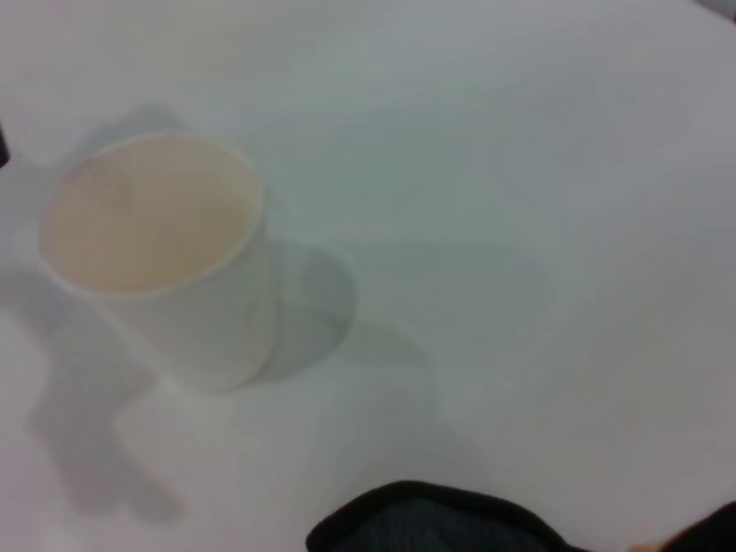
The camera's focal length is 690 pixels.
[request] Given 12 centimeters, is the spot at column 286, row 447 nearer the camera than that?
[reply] Nope
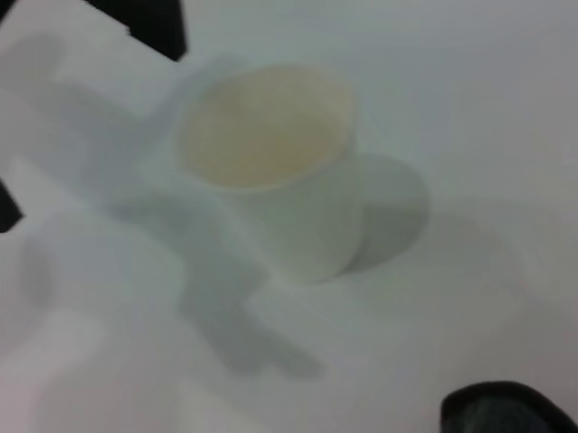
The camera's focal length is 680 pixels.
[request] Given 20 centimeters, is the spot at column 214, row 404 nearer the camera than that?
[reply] Nope
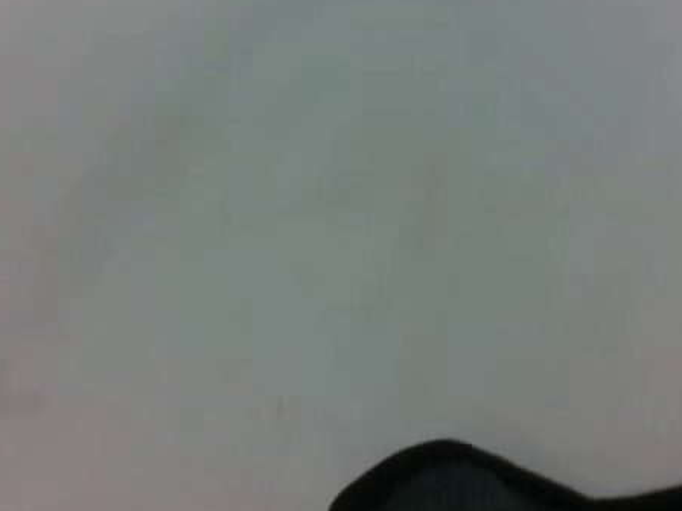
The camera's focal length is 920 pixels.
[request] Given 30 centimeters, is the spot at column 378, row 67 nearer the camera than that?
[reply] Nope
